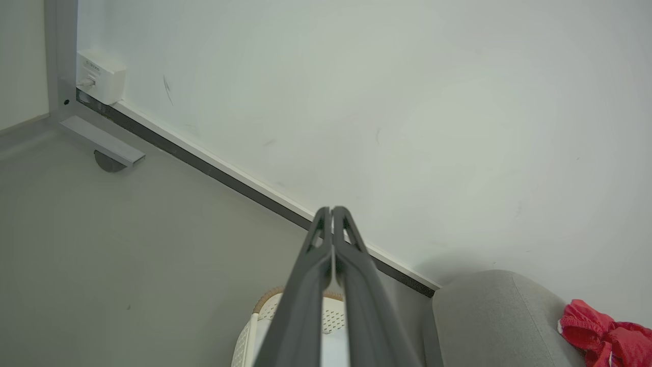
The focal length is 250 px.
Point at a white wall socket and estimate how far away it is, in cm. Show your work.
Position in the image: (100, 69)
Edge pixels: (99, 100), (102, 51)
Apparent span = √((102 − 99)² + (100 − 51)²) = 49 px
Physical span ≈ 10.3 cm
Depth = focal length × physical span ÷ apparent span = 250 × 10.3 ÷ 49 = 52.6 cm
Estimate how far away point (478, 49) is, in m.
0.431
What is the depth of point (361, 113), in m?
0.523
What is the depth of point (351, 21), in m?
0.432
